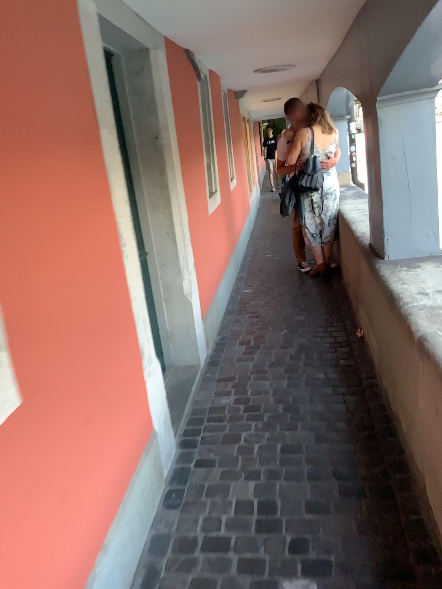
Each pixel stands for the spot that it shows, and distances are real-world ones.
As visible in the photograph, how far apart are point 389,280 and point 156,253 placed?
53.0 inches

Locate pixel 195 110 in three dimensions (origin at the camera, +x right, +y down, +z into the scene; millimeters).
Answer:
(-173, -1267, 3506)

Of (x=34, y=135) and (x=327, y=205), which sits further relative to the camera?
(x=327, y=205)

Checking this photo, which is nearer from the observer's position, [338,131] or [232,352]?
[232,352]

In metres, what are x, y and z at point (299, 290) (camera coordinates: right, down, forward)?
(0.72, 0.02, 4.46)

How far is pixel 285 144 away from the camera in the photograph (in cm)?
472

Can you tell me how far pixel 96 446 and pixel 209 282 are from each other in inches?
95.2

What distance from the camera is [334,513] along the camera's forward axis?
181 centimetres

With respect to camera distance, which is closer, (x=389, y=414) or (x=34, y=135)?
(x=34, y=135)

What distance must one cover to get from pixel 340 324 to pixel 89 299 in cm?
246

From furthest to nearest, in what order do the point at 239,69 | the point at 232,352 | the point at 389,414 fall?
the point at 239,69 → the point at 232,352 → the point at 389,414

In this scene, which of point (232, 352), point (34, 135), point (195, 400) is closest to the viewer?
point (34, 135)

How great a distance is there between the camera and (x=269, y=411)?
255 centimetres

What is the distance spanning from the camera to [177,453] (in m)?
2.29

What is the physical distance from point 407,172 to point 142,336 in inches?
65.3

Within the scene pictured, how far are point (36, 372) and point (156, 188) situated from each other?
6.05 ft

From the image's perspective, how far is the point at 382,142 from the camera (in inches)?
103

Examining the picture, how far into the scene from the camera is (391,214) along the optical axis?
8.90ft

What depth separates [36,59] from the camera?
4.06 ft

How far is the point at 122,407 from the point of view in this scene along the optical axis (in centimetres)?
172

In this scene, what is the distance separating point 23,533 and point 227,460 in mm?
1216

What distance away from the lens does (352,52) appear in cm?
330

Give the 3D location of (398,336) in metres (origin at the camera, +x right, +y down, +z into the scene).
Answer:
(0.73, 0.19, 2.00)
